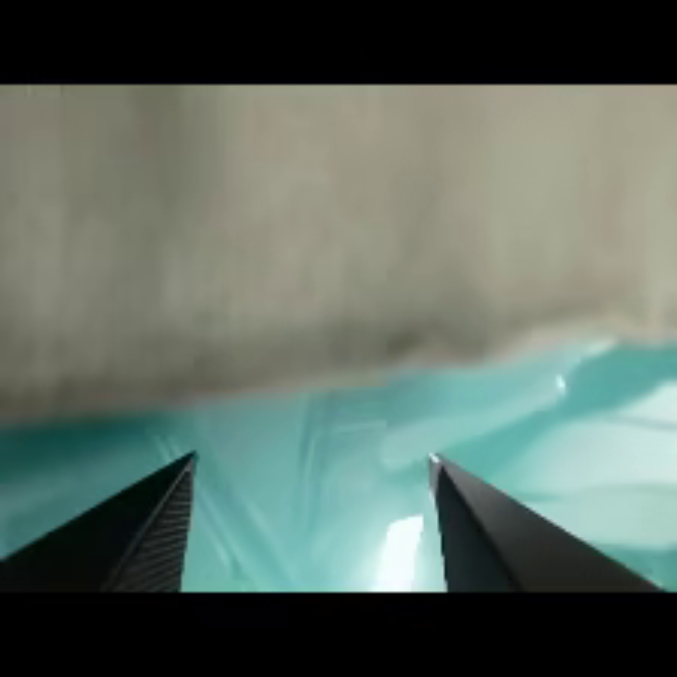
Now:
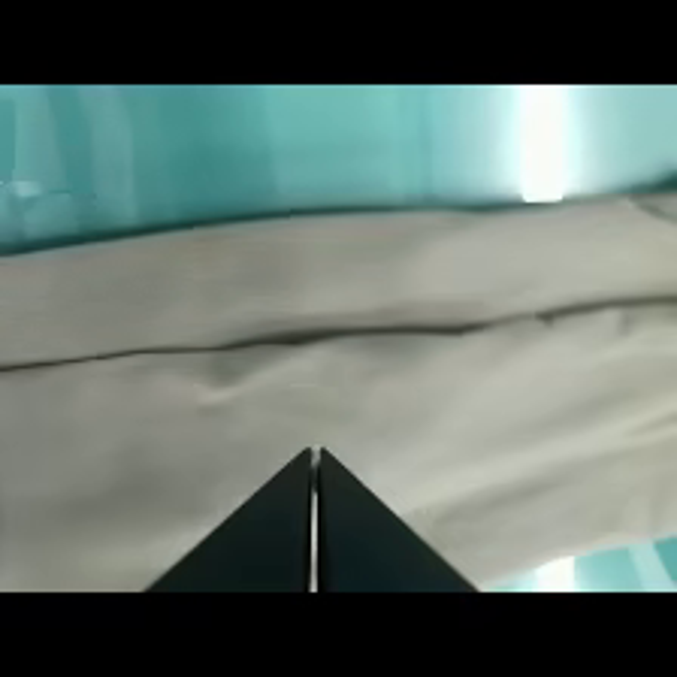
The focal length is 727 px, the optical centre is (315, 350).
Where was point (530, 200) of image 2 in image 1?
out of view
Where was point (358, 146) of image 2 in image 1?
out of view
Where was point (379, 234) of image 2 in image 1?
out of view
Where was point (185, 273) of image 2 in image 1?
out of view
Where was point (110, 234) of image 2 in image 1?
out of view
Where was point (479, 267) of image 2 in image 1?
out of view
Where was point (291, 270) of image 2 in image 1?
out of view
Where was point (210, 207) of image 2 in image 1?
out of view
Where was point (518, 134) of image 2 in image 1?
out of view
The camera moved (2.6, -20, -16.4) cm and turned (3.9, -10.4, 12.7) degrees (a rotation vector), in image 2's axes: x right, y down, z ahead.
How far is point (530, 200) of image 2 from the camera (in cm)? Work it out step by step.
Same point in image 1: out of view, so can't triangulate
Estimated depth ≈ 29.9 cm
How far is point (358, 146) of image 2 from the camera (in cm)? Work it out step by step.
Same point in image 1: out of view, so can't triangulate
Estimated depth ≈ 26.5 cm
